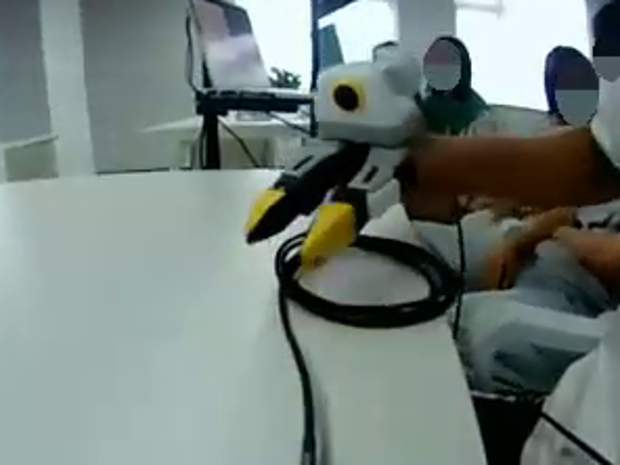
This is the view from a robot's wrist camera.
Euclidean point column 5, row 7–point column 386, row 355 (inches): 204.2
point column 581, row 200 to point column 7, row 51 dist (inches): 198.3
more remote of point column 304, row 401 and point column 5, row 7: point column 5, row 7
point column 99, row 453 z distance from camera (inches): 6.3
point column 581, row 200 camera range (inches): 15.1
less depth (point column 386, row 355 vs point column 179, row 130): point column 386, row 355
